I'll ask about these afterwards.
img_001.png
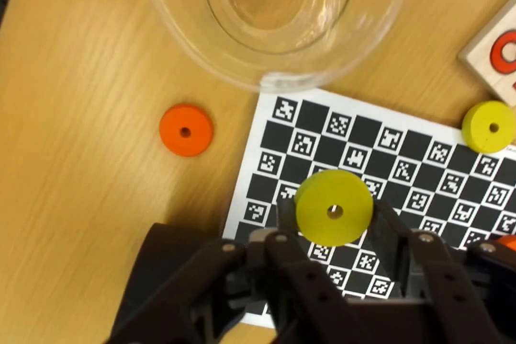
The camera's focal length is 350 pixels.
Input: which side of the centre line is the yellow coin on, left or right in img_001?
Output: right
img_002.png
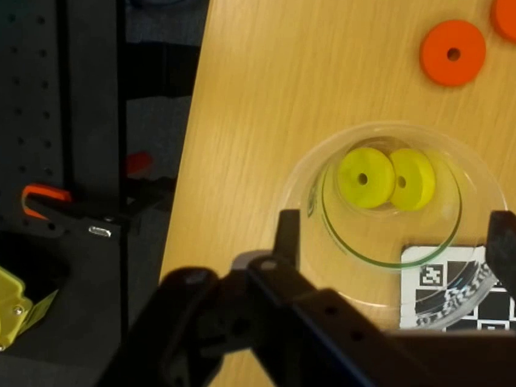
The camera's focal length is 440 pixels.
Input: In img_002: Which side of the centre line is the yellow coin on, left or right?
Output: right
